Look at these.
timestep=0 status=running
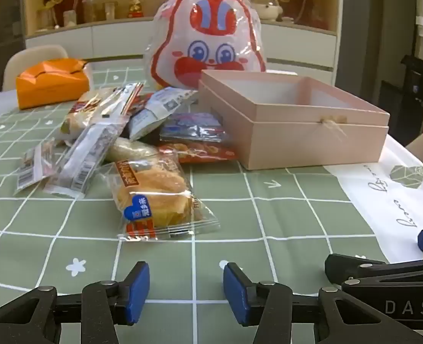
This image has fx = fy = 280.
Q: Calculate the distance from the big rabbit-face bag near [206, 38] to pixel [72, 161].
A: approximately 31.5cm
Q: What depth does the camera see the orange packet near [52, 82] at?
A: approximately 47.3cm
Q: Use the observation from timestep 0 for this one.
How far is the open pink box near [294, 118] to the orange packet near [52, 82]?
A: approximately 45.3cm
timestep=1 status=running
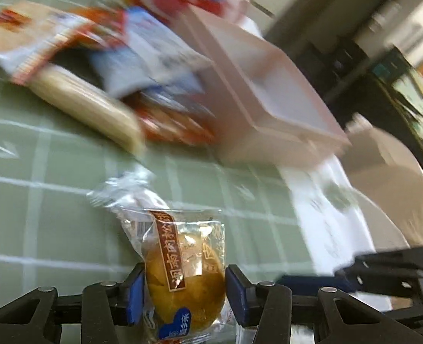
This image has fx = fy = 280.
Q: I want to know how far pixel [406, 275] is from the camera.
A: approximately 15.5cm
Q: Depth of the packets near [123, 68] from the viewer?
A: approximately 20.4cm
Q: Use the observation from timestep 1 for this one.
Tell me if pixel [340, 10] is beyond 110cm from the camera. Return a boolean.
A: true
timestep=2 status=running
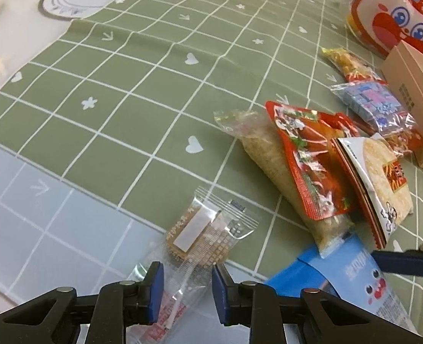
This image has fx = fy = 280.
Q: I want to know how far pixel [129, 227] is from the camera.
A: approximately 17.6cm
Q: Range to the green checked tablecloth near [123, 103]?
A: approximately 23.1cm
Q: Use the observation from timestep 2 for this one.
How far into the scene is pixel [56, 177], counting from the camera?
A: approximately 18.5cm
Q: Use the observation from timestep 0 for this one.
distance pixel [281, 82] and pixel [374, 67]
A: approximately 293.9cm
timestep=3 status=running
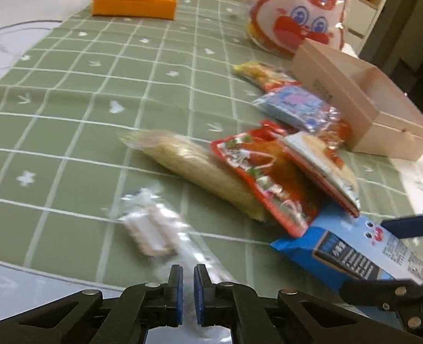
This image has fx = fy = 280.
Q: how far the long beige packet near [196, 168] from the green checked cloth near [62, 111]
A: approximately 14.6cm
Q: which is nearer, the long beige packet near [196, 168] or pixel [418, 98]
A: the long beige packet near [196, 168]
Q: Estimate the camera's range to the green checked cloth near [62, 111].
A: approximately 24.5cm
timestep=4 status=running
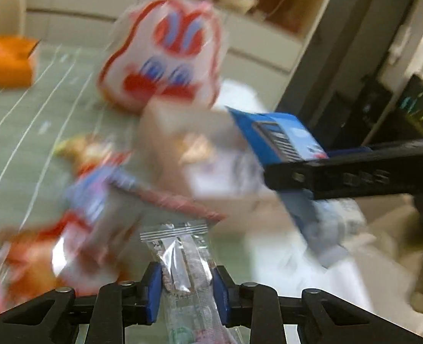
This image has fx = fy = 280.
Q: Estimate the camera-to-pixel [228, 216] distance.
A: approximately 30.1cm
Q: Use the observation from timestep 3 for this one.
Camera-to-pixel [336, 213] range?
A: approximately 20.7cm
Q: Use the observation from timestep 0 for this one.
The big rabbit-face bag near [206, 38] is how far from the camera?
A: approximately 44.2cm
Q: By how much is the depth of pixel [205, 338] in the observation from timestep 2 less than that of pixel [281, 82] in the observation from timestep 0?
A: 31.0cm
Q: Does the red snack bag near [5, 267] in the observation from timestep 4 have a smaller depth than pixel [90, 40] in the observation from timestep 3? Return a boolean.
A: true
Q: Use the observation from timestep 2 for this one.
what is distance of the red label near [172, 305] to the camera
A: approximately 15.3cm
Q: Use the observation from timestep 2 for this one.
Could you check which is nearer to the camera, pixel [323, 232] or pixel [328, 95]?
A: pixel [323, 232]
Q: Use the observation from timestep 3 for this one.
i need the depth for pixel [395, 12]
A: approximately 223.8cm
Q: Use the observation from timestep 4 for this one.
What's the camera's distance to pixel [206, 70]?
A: approximately 46.1cm
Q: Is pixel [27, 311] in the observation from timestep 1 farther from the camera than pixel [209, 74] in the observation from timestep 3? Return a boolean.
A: false
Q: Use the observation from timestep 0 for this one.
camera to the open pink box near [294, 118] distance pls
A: approximately 27.1cm
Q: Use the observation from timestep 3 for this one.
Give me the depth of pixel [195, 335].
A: approximately 14.7cm
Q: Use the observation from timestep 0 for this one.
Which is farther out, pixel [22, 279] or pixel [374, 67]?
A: pixel [374, 67]
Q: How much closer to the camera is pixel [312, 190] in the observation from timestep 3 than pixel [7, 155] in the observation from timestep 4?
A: 7.1cm
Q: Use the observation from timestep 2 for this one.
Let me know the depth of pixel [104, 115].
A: approximately 22.2cm
